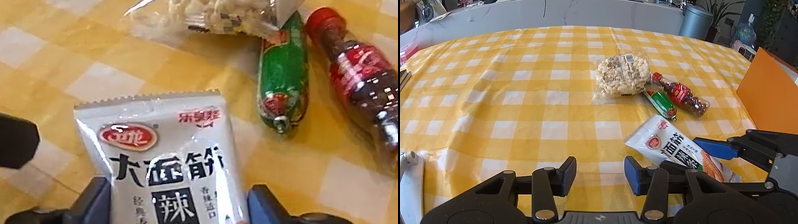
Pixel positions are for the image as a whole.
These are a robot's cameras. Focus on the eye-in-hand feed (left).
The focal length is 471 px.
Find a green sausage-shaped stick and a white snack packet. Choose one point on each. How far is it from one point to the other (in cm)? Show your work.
Green sausage-shaped stick: pixel (281, 72), depth ≈ 20.5 cm
White snack packet: pixel (169, 193), depth ≈ 13.8 cm
Difference across the image ≈ 6.1 cm
Depth difference = 20.5 - 13.8 = 6.7 cm
Straight-line distance = √(difference across the image² + depth difference²) = √(6.1² + 6.7²) = 9.1 cm
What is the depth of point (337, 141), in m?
0.20
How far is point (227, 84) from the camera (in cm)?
22.9
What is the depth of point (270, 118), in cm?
19.7
